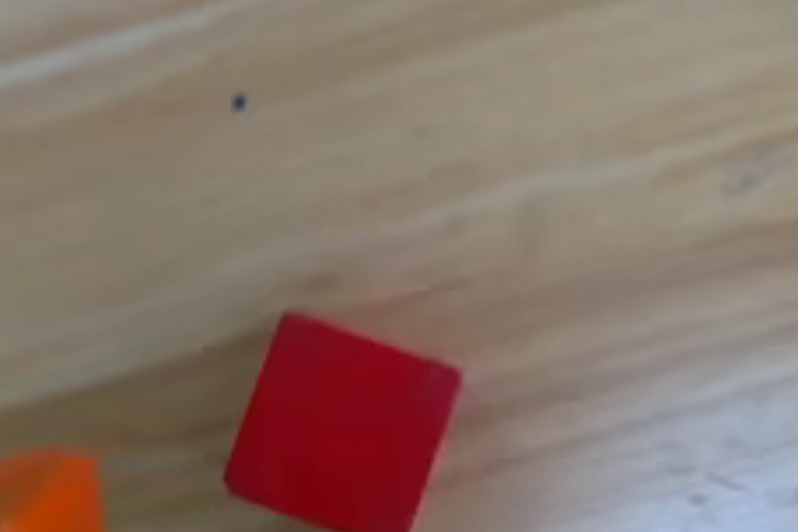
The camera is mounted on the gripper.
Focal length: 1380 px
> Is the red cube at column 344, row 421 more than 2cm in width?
yep
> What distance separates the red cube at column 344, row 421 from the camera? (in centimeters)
29.3cm
